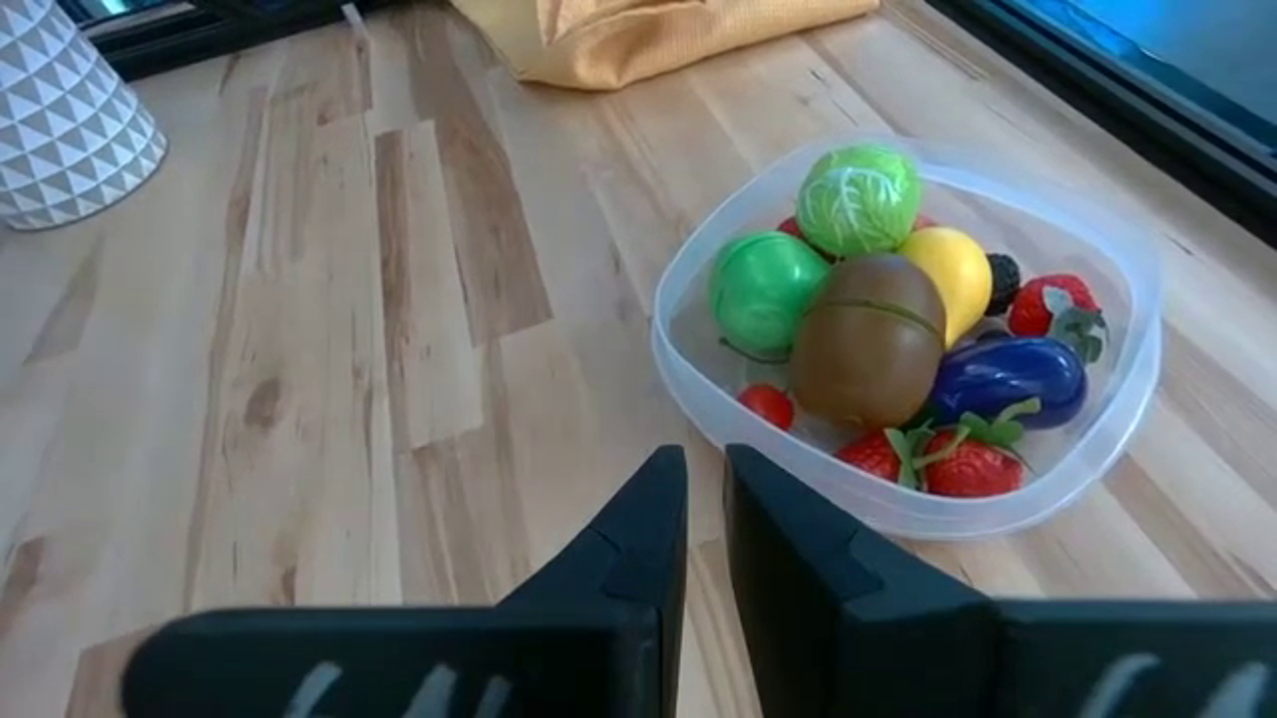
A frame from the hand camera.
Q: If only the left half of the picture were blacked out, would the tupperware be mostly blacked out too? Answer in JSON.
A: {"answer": "no"}
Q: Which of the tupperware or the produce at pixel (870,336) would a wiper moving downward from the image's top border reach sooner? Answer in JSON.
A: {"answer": "the tupperware"}
